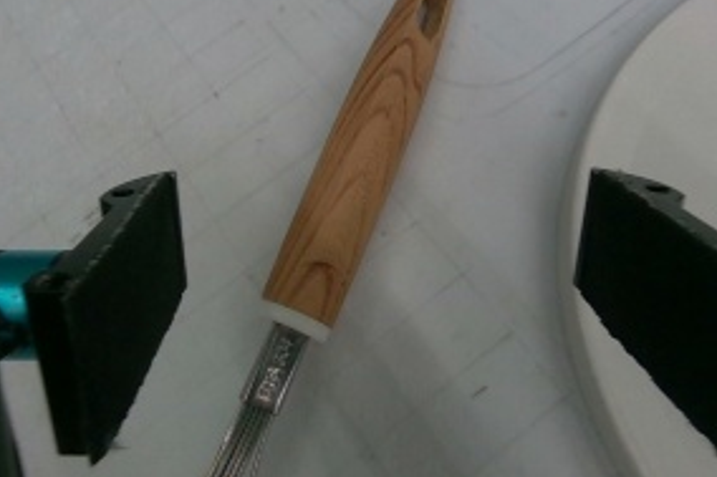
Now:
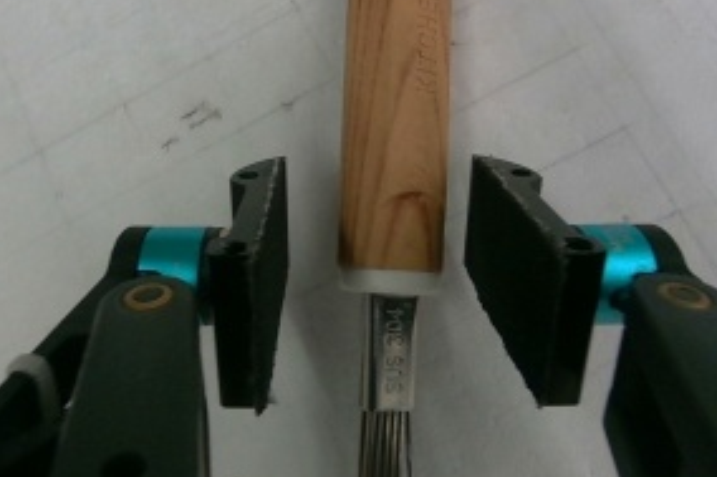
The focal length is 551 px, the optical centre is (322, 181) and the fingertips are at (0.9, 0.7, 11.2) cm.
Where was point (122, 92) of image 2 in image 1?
[41, 209]
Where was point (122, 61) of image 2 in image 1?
[41, 188]
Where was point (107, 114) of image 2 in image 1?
[30, 226]
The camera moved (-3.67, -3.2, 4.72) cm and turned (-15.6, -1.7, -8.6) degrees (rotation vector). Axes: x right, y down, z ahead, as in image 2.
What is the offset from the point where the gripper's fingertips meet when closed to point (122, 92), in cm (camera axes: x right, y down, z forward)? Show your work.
In image 1: (41, 209)
Lens distortion: small
Without the rotation = (41, 209) rotated by (15.6, 1.7, 8.6) degrees = (63, 16)
Shift in y = 16 − 92 = -76 px
Pixels from centre = 16 − 181 = -165 px
Depth = (focal length × move down − pixels from centre × move ahead) ÷ shift = (551 × (-3.2) − (-165) × 4.72) ÷ (-76) = (-1763.2 − (-778.8)) ÷ (-76) = -984.4 ÷ (-76) = 13.0 cm
Right of the camera = (x − centre x) × depth ÷ focal length = (122 − 322) × 13.0 ÷ 551 = -4.7 cm
Down from the camera = (y − centre y) × depth ÷ focal length = (92 − 181) × 13.0 ÷ 551 = -2.1 cm
Offset = (right, down, depth) − fingertips = (-4.7, -2.1, 13.0) − (0.9, 0.7, 11.2) = (-5.6, -2.8, 1.8) cm
Between the fingers? no
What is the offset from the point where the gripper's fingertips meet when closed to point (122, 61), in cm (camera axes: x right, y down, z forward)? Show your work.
In image 1: (41, 188)
Lens distortion: small
Without the rotation = (41, 188) rotated by (15.6, 1.7, 8.6) degrees = (63, -7)
Shift in y = -7 − 61 = -68 px
Pixels from centre = -7 − 181 = -188 px
Depth = (focal length × move down − pixels from centre × move ahead) ÷ shift = (551 × (-3.2) − (-188) × 4.72) ÷ (-68) = (-1763.2 − (-887.36)) ÷ (-68) = -875.84 ÷ (-68) = 12.9 cm
Right of the camera = (x − centre x) × depth ÷ focal length = (122 − 322) × 12.9 ÷ 551 = -4.7 cm
Down from the camera = (y − centre y) × depth ÷ focal length = (61 − 181) × 12.9 ÷ 551 = -2.8 cm
Offset = (right, down, depth) − fingertips = (-4.7, -2.8, 12.9) − (0.9, 0.7, 11.2) = (-5.6, -3.5, 1.7) cm
Between the fingers? no
